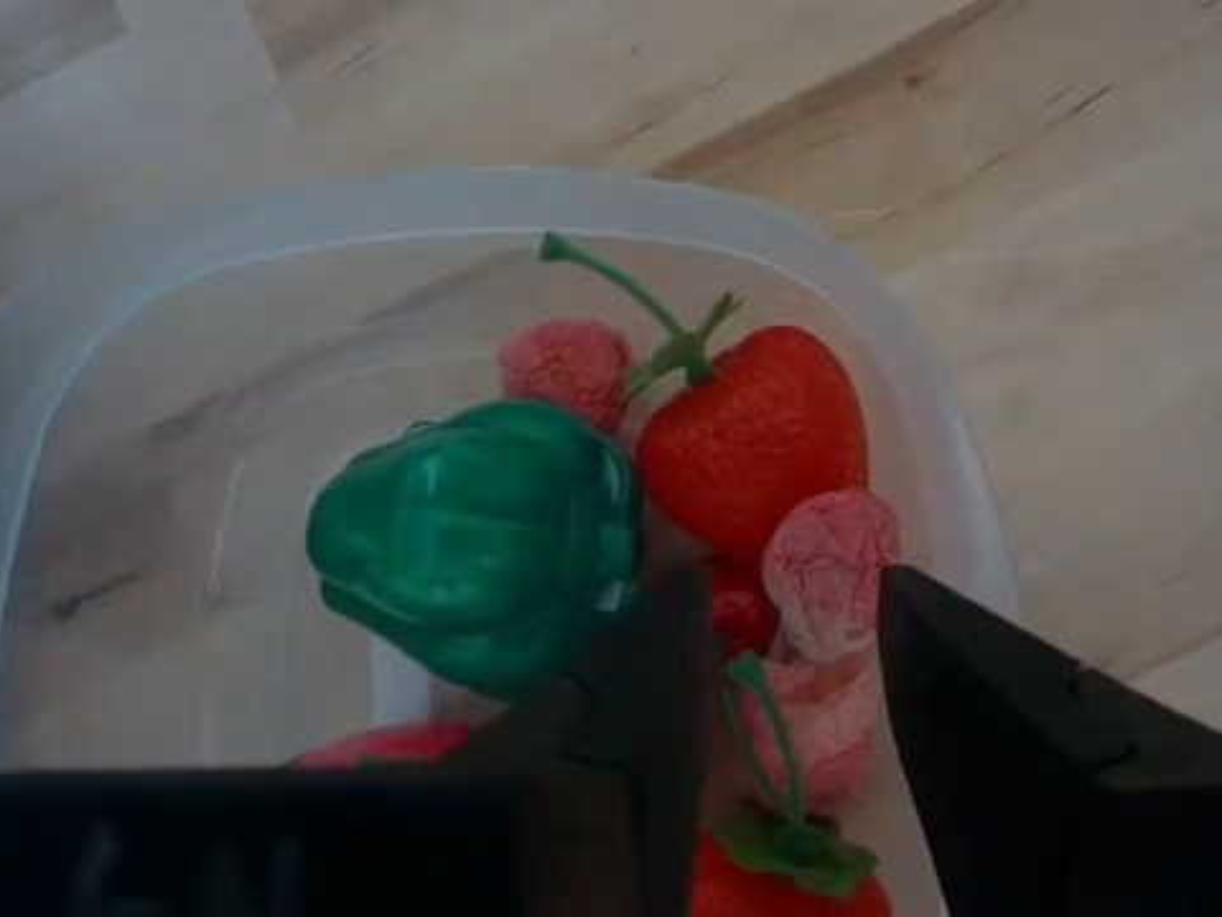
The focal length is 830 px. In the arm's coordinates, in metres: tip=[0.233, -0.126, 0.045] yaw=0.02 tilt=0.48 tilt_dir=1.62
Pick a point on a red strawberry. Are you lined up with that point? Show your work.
Red strawberry: pixel (752, 436)
Spot straight below the gripper: (788, 606)
Gap right in the picture ≈ -0.005 m
Gap up in the picture ≈ 0.025 m
Picture right, in the arm's axes = (cos(yaw), sin(yaw)) = (cos(0.02), sin(0.02)) = (1.000, 0.020)
Picture up, in the arm's axes = (-sin(yaw), cos(yaw)) = (-0.020, 1.000)
Move = gap right × picture right + gap up × picture up = -0.005 × (1.000, 0.020) + 0.025 × (-0.020, 1.000) = (-0.005, 0.025) m
New position = tip + move = (0.233, -0.126) + (-0.005, 0.025) = (0.228, -0.101) m
Distance to move = √((-0.005)² + 0.025²) = 0.025 m
Lined up (within 0.02 m)? 0.025 ≥ 0.02, so no
